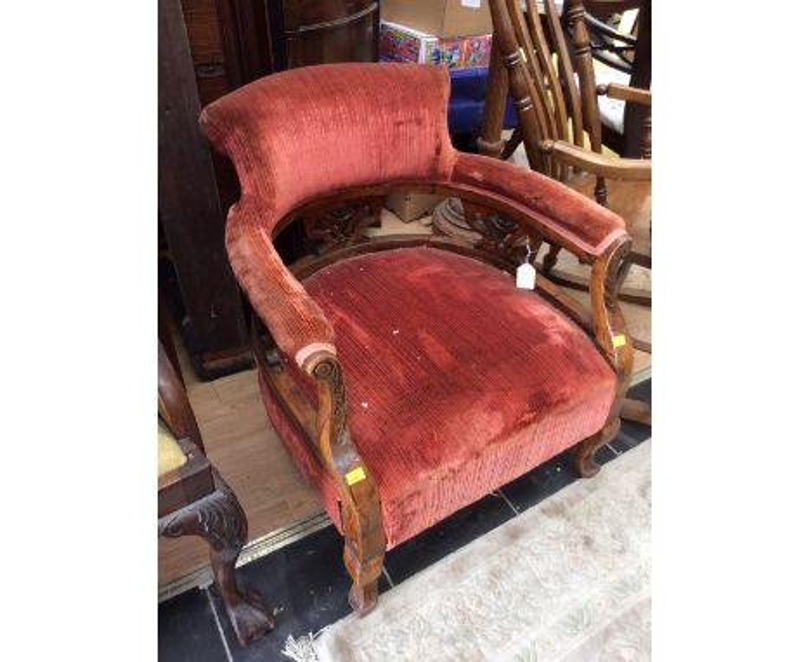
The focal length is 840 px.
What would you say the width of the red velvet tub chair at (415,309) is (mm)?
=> ~634 mm.
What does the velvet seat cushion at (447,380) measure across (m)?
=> ~0.52 m.
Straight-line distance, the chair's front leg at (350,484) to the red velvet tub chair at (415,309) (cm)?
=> ~37 cm.
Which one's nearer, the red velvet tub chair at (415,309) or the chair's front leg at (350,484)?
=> The chair's front leg.
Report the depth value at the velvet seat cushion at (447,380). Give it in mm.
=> ~1316 mm.
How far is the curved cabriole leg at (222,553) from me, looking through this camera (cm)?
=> ~126 cm.
